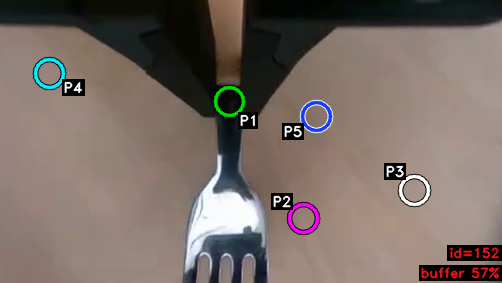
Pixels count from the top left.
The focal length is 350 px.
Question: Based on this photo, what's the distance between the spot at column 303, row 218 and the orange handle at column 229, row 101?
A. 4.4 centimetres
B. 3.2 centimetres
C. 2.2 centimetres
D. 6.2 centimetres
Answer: A

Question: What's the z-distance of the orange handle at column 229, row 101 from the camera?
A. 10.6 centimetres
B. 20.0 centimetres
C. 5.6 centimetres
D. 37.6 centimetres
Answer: A

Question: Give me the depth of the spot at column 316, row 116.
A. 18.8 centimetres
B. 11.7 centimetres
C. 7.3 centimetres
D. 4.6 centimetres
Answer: B

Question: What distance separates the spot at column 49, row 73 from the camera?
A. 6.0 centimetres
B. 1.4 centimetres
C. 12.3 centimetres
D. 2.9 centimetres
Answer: C

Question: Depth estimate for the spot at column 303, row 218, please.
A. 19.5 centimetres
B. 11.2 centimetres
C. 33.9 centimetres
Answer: B

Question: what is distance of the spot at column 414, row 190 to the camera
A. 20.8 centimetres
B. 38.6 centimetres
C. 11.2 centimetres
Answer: C

